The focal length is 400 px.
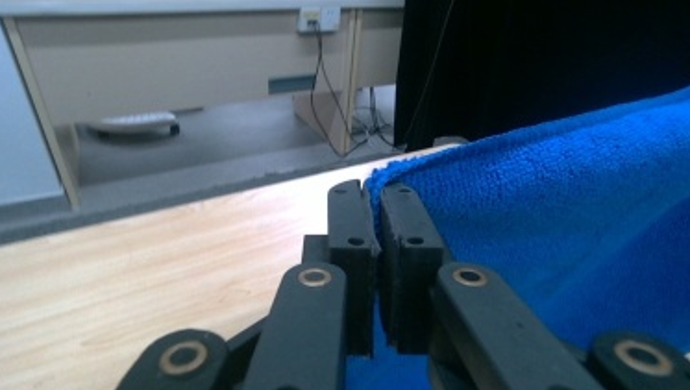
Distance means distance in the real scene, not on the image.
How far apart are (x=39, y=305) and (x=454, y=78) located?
62.40 inches

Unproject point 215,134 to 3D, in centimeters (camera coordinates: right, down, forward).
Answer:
(-65.3, -30.7, 198.7)

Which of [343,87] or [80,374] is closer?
[80,374]

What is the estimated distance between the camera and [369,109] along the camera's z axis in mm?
2350

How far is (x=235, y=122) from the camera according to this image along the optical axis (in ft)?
6.938

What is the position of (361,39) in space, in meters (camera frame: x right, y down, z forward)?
(0.068, -0.660, 1.698)

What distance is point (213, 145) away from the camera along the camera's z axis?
6.196ft

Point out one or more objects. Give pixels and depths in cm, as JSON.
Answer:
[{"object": "cloth", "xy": [574, 219], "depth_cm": 16.4}]

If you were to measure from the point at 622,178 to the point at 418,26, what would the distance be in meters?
1.606

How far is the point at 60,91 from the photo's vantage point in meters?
1.244

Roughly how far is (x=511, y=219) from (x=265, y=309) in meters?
0.309

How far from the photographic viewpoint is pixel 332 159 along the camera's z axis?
1859 mm

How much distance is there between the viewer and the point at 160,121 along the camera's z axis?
1.850 meters

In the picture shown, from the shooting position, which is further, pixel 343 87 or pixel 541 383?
pixel 343 87

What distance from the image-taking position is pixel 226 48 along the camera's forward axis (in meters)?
1.426

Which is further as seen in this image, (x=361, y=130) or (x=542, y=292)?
(x=361, y=130)

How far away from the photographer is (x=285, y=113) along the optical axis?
2262 millimetres

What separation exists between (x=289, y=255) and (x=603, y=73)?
135.9 cm
